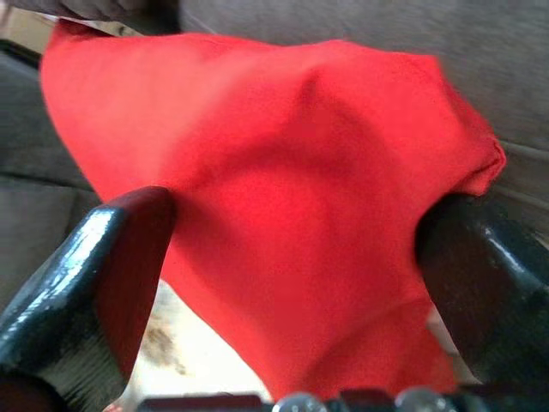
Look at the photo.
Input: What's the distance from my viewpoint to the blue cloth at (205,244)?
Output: Not visible
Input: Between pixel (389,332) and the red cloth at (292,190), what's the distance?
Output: 0.052 metres
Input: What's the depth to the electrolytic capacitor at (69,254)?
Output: Not visible
